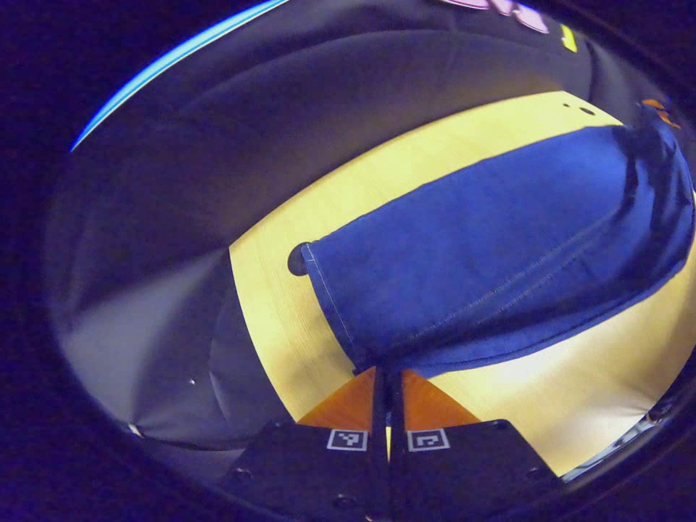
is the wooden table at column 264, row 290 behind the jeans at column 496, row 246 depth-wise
yes

